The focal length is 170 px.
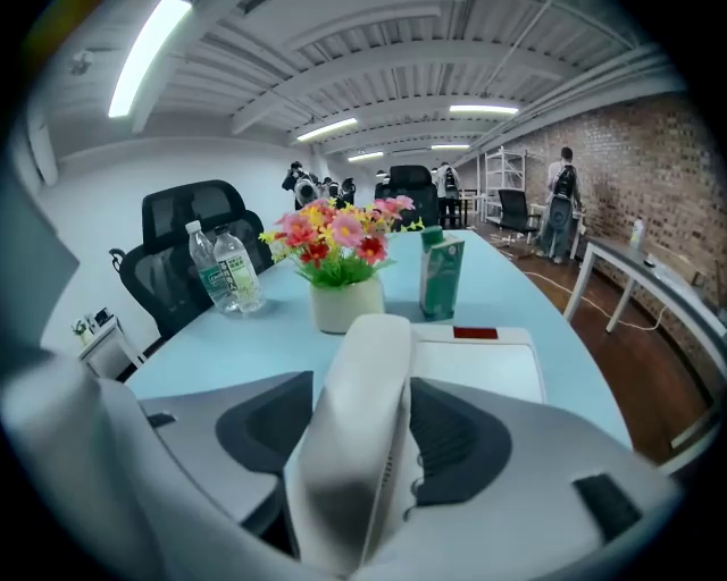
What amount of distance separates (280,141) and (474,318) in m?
4.397

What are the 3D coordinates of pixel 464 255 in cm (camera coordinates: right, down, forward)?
(28.5, -9.8, 44.5)

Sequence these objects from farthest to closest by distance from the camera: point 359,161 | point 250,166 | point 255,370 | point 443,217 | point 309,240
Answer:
point 359,161 → point 443,217 → point 250,166 → point 255,370 → point 309,240

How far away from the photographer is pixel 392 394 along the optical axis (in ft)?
0.338

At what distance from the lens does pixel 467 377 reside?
0.344 ft

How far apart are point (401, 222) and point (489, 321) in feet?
3.611

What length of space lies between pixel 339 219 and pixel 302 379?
0.119 m

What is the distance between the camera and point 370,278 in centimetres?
22.9

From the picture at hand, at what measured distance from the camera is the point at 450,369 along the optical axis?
11.2cm

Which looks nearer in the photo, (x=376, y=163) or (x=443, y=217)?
(x=443, y=217)

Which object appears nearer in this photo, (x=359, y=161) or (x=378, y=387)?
(x=378, y=387)

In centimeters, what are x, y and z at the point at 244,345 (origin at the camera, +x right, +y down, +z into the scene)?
(-20.6, 9.6, 25.4)

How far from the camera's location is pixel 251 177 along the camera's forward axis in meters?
2.313

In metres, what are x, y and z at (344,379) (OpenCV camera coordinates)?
(-0.012, 0.054, 0.097)

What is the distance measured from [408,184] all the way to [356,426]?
1.315 m

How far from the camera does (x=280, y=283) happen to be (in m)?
0.455

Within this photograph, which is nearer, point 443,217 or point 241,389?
point 241,389

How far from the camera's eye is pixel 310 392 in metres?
0.089

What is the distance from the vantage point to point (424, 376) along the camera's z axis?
0.375 ft

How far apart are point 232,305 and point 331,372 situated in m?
0.393

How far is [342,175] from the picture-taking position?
4.419 m

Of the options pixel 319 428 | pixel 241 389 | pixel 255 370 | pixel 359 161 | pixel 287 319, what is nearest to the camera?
pixel 241 389

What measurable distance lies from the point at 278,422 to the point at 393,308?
0.817 ft
